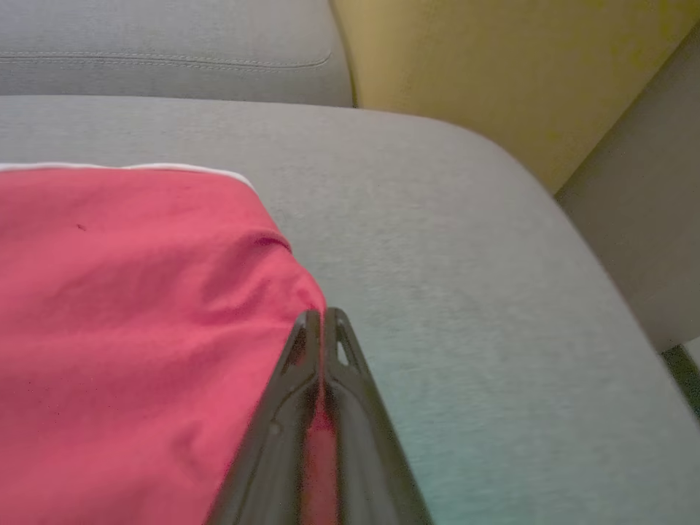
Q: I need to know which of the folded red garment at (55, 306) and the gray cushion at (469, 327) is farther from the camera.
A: The gray cushion.
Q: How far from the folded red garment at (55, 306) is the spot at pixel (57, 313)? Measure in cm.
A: 0.4 cm.
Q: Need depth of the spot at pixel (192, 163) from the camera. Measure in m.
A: 0.215 m.
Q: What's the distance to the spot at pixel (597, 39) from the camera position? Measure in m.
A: 0.371 m.
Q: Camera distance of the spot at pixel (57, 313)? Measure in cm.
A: 11.8 cm.
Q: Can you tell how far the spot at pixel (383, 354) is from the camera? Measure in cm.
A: 15.7 cm.
